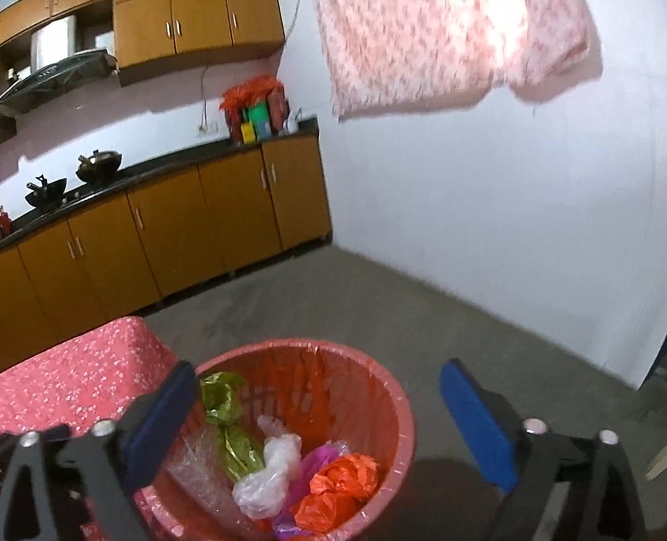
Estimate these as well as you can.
between pixel column 484, row 350 and pixel column 222, row 104 which is further from camera
Use a full sentence. -> Of pixel column 484, row 350 and pixel column 222, row 104, the one sitting further away is pixel column 222, row 104.
Please tell me whether pixel column 448, row 429 or pixel column 270, row 260 is farther from the camera. Use a full sentence. -> Of the pair pixel column 448, row 429 and pixel column 270, row 260, the one farther out is pixel column 270, row 260.
Seen from the camera, which is farther off, pixel column 430, row 368 or pixel column 98, row 132? Use a full sentence. -> As for pixel column 430, row 368 and pixel column 98, row 132, the farther away is pixel column 98, row 132.
Looking at this photo, what's the depth of pixel column 93, row 267? In metres, please. Use a full sentence. -> Pixel column 93, row 267 lies at roughly 1.3 m from the camera.
Give an estimate of the distance between pixel column 484, row 350 and pixel column 98, row 132. In metres, please. Use a full sentence. -> Pixel column 484, row 350 and pixel column 98, row 132 are 2.5 m apart.
